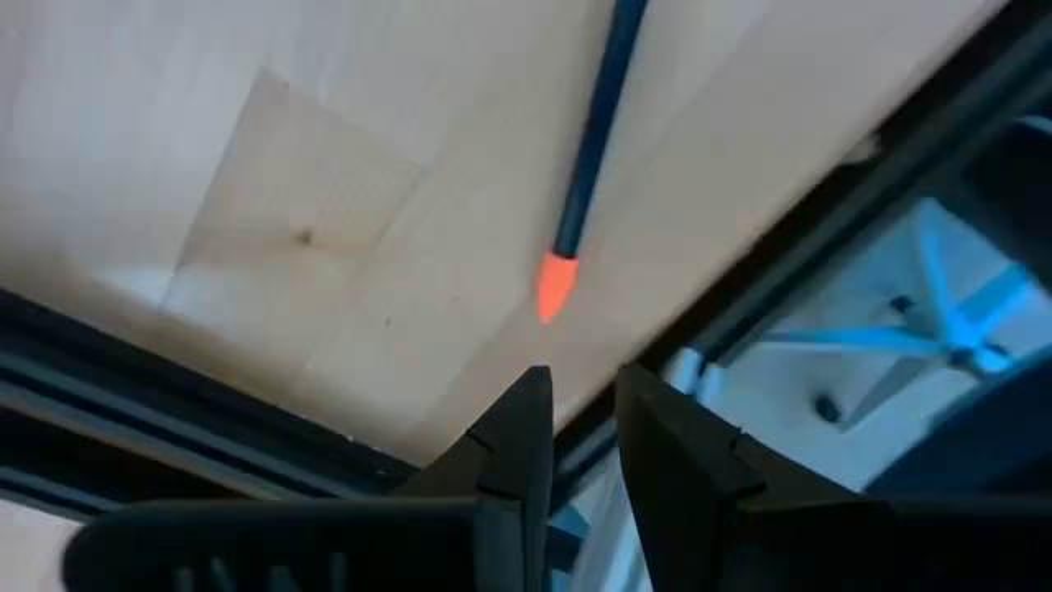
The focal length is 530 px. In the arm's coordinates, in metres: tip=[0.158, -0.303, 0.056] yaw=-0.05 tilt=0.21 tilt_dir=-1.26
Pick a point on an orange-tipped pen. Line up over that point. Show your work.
Orange-tipped pen: at (556, 268)
Where the gripper would land: (549, 259)
Offset right in the image ≈ 0.002 m
Offset up in the image ≈ -0.003 m
Image right, in the arm's axes = (cos(yaw), sin(yaw)) = (cos(-0.05), sin(-0.05)) = (0.999, -0.050)
Image up, in the arm's axes = (-sin(yaw), cos(yaw)) = (0.050, 0.999)
Move = offset right × image right + offset up × image up = 0.002 × (0.999, -0.050) + (-0.003) × (0.050, 0.999) = (0.002, -0.003) m
New position = tip + move = (0.158, -0.303) + (0.002, -0.003) = (0.160, -0.306) m
Distance to move = √(0.002² + (-0.003)²) = 0.004 m
Already lined up (within 0.02 m)? 0.004 < 0.02, so yes
